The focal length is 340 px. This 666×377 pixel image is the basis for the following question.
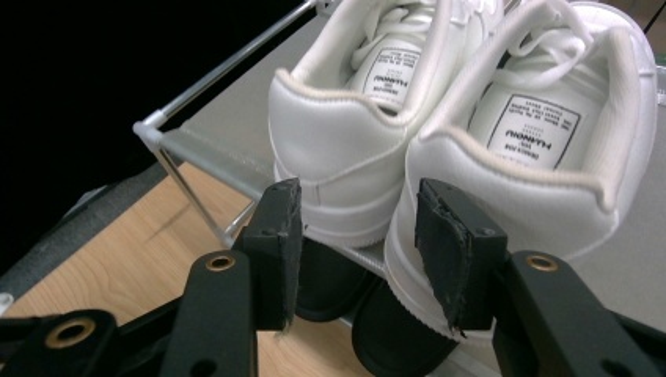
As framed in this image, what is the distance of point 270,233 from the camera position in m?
0.07

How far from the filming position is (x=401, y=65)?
205 mm

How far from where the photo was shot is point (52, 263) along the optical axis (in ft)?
4.07

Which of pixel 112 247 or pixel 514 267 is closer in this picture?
pixel 514 267

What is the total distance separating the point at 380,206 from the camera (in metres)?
0.18

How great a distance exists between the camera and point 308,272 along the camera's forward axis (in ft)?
1.21

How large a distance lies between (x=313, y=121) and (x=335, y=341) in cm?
28.2

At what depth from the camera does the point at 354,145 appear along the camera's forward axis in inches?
6.04

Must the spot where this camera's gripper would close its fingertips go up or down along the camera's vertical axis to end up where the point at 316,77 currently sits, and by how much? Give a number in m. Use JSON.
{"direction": "up", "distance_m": 0.069}

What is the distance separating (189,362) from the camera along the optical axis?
0.155 feet

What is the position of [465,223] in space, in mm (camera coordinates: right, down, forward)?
(30, 8, 76)

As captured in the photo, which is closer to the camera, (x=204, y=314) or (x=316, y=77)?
(x=204, y=314)

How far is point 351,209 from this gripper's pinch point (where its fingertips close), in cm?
6.6

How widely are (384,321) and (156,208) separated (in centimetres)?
35.9

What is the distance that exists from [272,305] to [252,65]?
0.33 metres

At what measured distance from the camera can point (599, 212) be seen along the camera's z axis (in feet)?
0.30

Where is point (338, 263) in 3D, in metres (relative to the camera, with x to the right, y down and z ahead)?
(0.007, 0.081, 0.371)

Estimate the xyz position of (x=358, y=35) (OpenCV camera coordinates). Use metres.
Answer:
(0.017, -0.096, 0.214)

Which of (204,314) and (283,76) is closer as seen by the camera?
(204,314)

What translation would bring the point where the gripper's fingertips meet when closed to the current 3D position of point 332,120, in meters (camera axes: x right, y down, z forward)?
(-0.009, -0.036, 0.036)

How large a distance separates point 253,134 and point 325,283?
174mm

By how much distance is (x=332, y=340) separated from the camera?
0.36 m

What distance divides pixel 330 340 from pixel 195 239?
0.22 m

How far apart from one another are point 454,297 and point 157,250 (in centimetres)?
45.5

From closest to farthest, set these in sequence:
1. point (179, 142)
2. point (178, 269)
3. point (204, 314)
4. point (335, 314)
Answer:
1. point (204, 314)
2. point (179, 142)
3. point (335, 314)
4. point (178, 269)

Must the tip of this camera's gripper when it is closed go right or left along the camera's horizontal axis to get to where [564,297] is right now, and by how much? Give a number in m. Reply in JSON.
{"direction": "right", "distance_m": 0.032}

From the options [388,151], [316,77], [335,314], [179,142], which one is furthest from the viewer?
[335,314]
